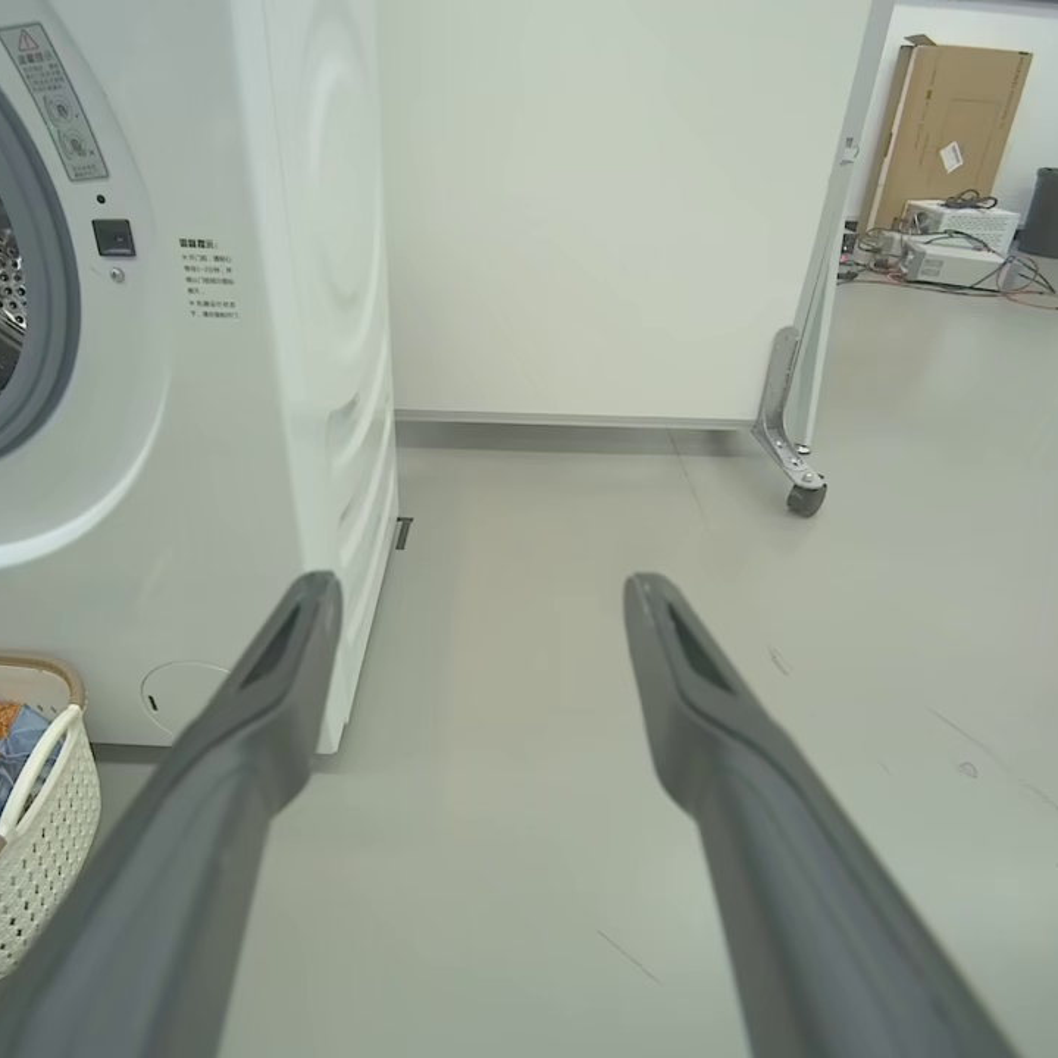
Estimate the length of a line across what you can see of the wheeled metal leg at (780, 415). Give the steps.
Physical size: about 24.9 cm
Opposite edges: (770, 355), (799, 514)
Size in pixels = sqrt((799 - 770)^2 + (514 - 355)^2) = 162 px
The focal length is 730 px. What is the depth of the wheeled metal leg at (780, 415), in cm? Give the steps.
Depth = focal length * physical size / size in pixels = 730 * 24.9 / 162 = 112.2 cm
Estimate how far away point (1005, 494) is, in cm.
110.7
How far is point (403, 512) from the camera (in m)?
1.063
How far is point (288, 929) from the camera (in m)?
0.557
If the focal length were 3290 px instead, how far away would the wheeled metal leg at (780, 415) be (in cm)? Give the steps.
Depth = focal length * physical size / size in pixels = 3290 * 24.9 / 162 = 505.7 cm
